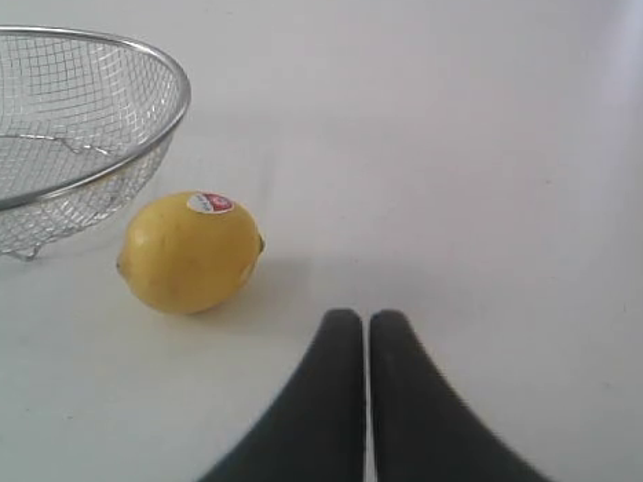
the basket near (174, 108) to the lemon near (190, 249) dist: 10.7cm.
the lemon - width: 6.3cm.
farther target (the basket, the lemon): The basket.
